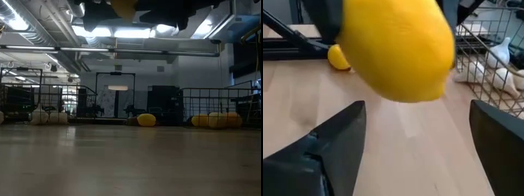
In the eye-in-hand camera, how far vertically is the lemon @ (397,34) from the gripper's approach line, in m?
0.038 meters up
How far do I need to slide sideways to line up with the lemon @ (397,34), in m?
0.009 meters to the left
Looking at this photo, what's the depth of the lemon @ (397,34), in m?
0.088 meters
